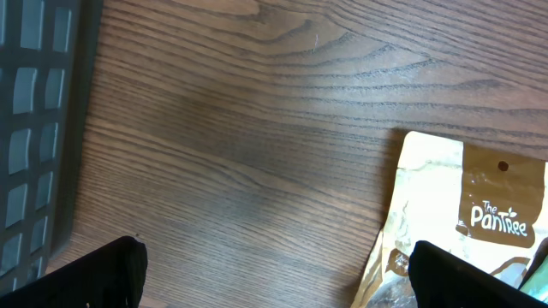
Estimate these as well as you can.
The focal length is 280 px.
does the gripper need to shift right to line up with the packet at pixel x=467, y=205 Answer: Yes
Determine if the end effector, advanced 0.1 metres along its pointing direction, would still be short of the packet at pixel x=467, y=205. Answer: No
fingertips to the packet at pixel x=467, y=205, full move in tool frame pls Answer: Right 0.133 metres, down 0.043 metres, forward 0.085 metres
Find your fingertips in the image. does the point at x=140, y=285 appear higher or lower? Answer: Lower
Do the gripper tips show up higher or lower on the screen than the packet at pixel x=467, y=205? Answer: Lower
